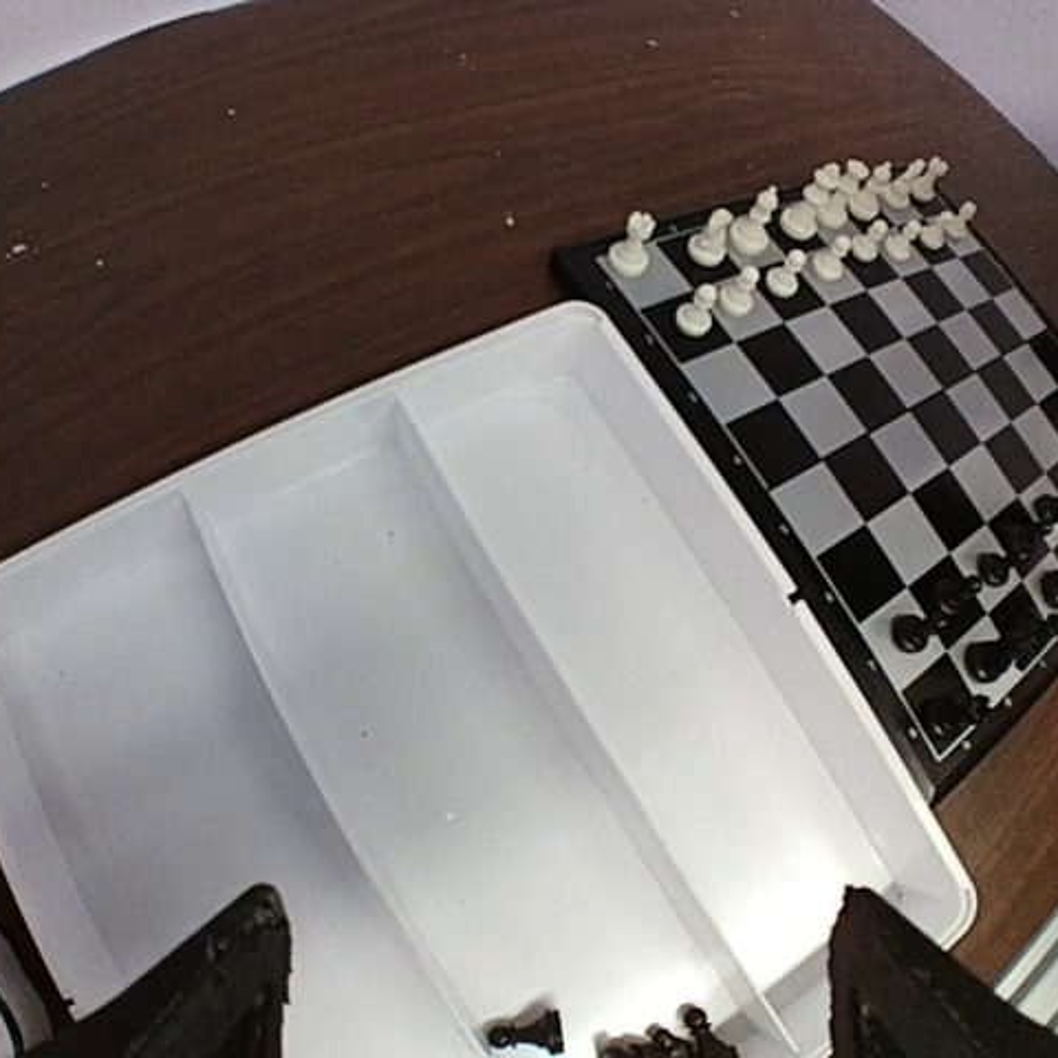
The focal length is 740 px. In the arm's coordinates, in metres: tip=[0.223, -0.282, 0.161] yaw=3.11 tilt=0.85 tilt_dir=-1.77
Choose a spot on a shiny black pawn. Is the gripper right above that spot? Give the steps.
Shiny black pawn: pixel (543, 1034)
Going straight down, the gripper lands at: (479, 888)
Gap right in the picture ≈ 0.022 m
Gap up in the picture ≈ -0.050 m
Picture right, in the arm's axes = (cos(yaw), sin(yaw)) = (cos(3.11), sin(3.11)) = (-1.000, 0.032)
Picture up, in the arm's axes = (-sin(yaw), cos(yaw)) = (-0.032, -1.000)
Move = gap right × picture right + gap up × picture up = 0.022 × (-1.000, 0.032) + (-0.050) × (-0.032, -1.000) = (-0.020, 0.051) m
Goal = tip + move = (0.223, -0.282) + (-0.020, 0.051) = (0.203, -0.231) m
Length of the move = √((-0.020)² + 0.051²) = 0.055 m
Lined up (within 0.02 m)? 0.055 ≥ 0.02, so no
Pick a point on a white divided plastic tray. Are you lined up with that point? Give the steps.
White divided plastic tray: pixel (450, 662)
Going straight down, the gripper lands at: (479, 888)
Gap right in the picture ≈ -0.011 m
Gap up in the picture ≈ 0.077 m
Picture right, in the arm's axes = (cos(yaw), sin(yaw)) = (cos(3.11), sin(3.11)) = (-1.000, 0.032)
Picture up, in the arm's axes = (-sin(yaw), cos(yaw)) = (-0.032, -1.000)
Move = gap right × picture right + gap up × picture up = -0.011 × (-1.000, 0.032) + 0.077 × (-0.032, -1.000) = (0.009, -0.077) m
Goal = tip + move = (0.223, -0.282) + (0.009, -0.077) = (0.232, -0.359) m
Length of the move = √(0.009² + (-0.077)²) = 0.078 m
Lined up (within 0.02 m)? 0.078 ≥ 0.02, so no
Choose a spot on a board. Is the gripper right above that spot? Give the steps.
Board: pixel (884, 413)
Going straight down, the gripper lands at: (479, 888)
Gap right in the picture ≈ 0.172 m
Gap up in the picture ≈ 0.194 m
Picture right, in the arm's axes = (cos(yaw), sin(yaw)) = (cos(3.11), sin(3.11)) = (-1.000, 0.032)
Picture up, in the arm's axes = (-sin(yaw), cos(yaw)) = (-0.032, -1.000)
Move = gap right × picture right + gap up × picture up = 0.172 × (-1.000, 0.032) + 0.194 × (-0.032, -1.000) = (-0.178, -0.188) m
Goal = tip + move = (0.223, -0.282) + (-0.178, -0.188) = (0.045, -0.470) m
Length of the move = √((-0.178)² + (-0.188)²) = 0.259 m
Lined up (within 0.02 m)? 0.259 ≥ 0.02, so no
